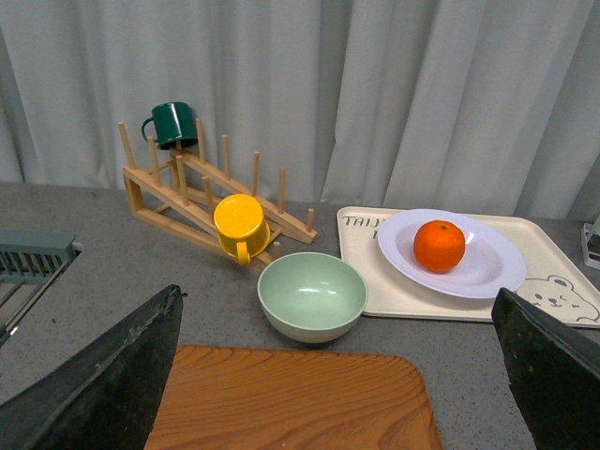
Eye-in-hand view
Across, is the orange bigger than 0.1 m? Write 1 for yes and 0 for no. Answer: 0
how far apart the plate at (492, 264) and the orange at (438, 246) Answer: 0.134 m
